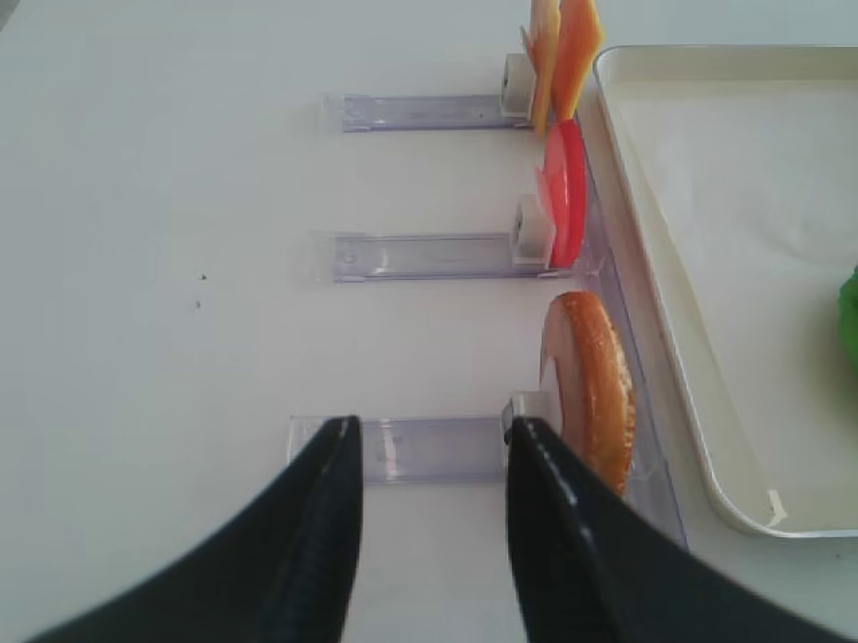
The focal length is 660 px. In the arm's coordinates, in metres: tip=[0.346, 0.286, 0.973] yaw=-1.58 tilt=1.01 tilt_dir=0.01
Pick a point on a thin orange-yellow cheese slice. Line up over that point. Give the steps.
Thin orange-yellow cheese slice: at (582, 36)
Where the gripper would land: (446, 640)
Offset right in the image ≈ 0.092 m
Offset up in the image ≈ 0.317 m
Image right, in the arm's axes = (cos(yaw), sin(yaw)) = (cos(-1.58), sin(-1.58)) = (-0.009, -1.000)
Image up, in the arm's axes = (-sin(yaw), cos(yaw)) = (1.000, -0.009)
Move = offset right · image right + offset up · image up = 0.092 · (-0.009, -1.000) + 0.317 · (1.000, -0.009) = (0.316, -0.095) m
Goal = tip + move = (0.346, 0.286) + (0.316, -0.095) = (0.662, 0.191) m
Length of the move = √(0.316² + (-0.095)²) = 0.330 m
Lined up before the move (within 0.02 m)? 0.330 ≥ 0.02, so no
